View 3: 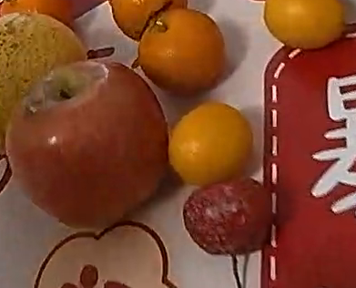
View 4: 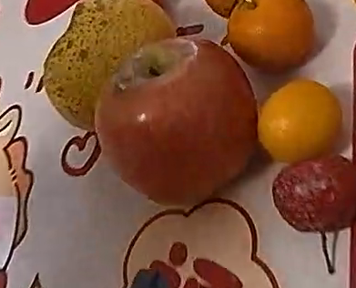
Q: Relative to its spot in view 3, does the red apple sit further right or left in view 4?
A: Right.
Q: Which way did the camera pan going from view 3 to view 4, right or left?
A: Left.
